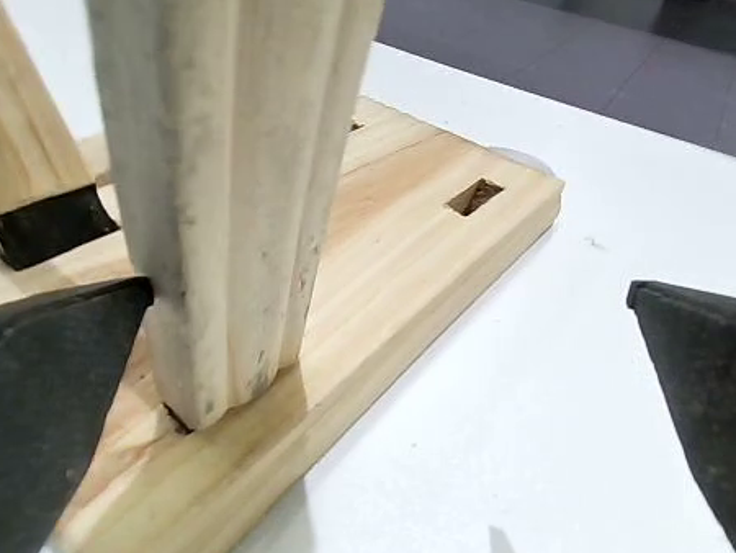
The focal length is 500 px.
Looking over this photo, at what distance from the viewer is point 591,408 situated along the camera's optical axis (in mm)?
172

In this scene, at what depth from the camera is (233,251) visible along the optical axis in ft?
0.31

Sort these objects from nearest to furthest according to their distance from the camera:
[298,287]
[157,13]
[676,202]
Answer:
[157,13] < [298,287] < [676,202]

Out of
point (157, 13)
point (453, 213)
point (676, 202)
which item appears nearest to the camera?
point (157, 13)

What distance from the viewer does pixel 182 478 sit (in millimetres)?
122

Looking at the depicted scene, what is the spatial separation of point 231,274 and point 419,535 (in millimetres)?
89

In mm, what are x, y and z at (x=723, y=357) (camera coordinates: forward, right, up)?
(69, 51, -11)

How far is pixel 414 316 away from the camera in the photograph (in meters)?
0.17

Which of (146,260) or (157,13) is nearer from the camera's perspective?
(157,13)

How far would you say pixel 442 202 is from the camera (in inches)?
8.50

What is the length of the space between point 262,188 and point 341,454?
0.09m

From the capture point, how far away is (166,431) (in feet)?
0.42

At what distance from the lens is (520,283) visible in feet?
0.72

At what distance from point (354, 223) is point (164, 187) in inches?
4.80

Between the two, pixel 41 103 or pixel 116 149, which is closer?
pixel 116 149

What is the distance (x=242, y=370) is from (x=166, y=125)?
0.07 metres

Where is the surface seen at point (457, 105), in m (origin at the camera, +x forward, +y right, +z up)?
(0.354, 0.065, 0.124)

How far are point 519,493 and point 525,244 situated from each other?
4.73 inches

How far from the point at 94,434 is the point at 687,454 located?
0.10m

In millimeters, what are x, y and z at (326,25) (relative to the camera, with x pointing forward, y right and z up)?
(72, -6, 37)

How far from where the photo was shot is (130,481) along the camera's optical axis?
0.12 m

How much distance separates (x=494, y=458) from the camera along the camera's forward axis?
154mm
